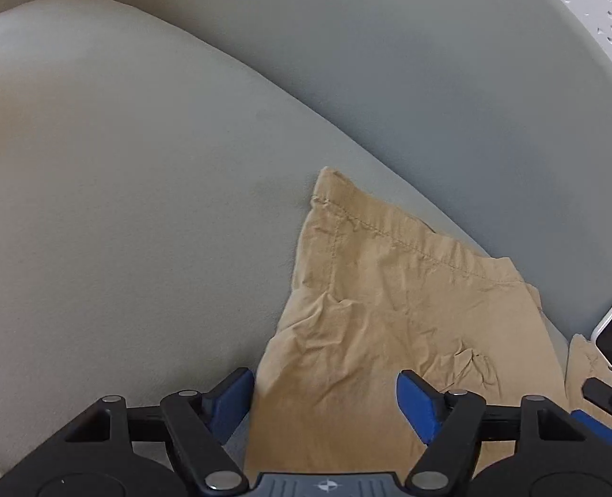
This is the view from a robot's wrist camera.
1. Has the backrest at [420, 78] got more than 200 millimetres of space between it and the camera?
Yes.
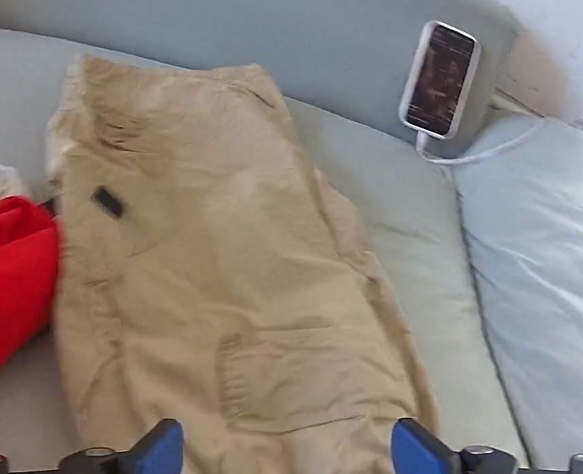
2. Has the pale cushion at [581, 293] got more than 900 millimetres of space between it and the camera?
No.
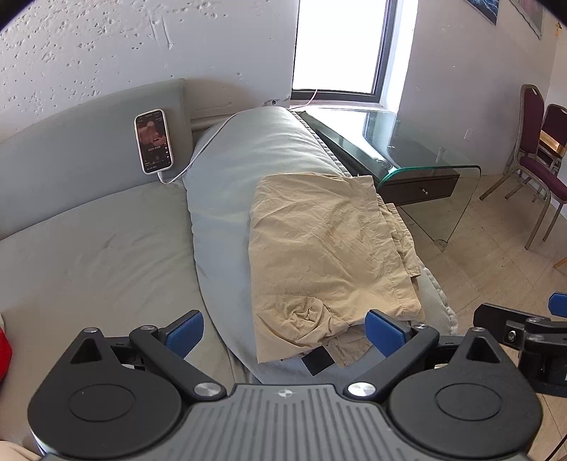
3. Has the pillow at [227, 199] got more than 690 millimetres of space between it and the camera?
No.
